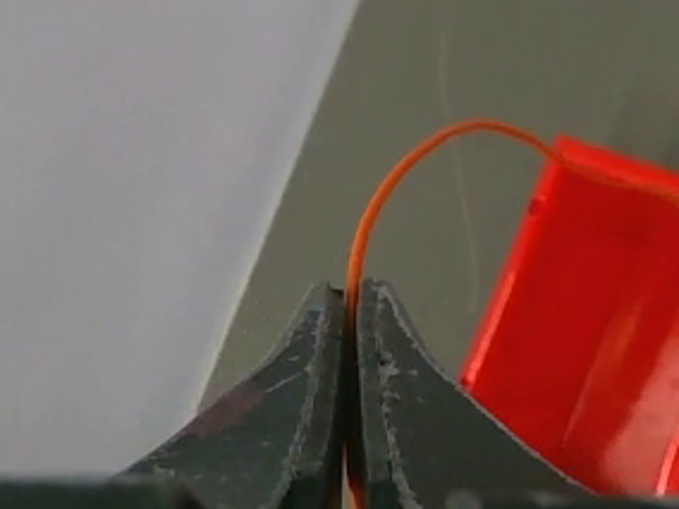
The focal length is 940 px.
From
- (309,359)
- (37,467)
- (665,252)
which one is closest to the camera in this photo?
(309,359)

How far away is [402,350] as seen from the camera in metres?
0.112

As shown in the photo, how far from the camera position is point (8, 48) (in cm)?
65.7

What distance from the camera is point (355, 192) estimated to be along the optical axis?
2.170 feet

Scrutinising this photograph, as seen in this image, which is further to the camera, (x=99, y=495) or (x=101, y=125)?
(x=101, y=125)

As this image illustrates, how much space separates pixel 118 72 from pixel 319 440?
2.158ft

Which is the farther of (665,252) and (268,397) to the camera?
(665,252)

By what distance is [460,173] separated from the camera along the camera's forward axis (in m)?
0.582

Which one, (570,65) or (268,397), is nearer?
(268,397)

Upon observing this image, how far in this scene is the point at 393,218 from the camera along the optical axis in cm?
62.4

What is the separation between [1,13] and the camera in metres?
0.646

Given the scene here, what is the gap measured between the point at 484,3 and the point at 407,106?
8.7cm

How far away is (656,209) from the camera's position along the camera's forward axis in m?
0.451

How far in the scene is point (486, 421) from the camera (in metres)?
0.092

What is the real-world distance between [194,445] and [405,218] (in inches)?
20.89

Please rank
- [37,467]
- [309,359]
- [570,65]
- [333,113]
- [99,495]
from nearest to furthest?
[99,495]
[309,359]
[570,65]
[333,113]
[37,467]

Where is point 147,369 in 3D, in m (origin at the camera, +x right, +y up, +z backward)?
(-0.164, -0.097, -0.819)

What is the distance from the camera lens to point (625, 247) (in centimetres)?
45.5

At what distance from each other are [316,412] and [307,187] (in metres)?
0.617

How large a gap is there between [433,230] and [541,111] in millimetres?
104

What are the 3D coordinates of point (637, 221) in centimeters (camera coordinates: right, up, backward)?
(14.5, 1.6, -45.0)

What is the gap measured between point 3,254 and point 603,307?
45.9cm

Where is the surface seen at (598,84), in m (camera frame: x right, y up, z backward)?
(0.144, 0.094, -0.507)
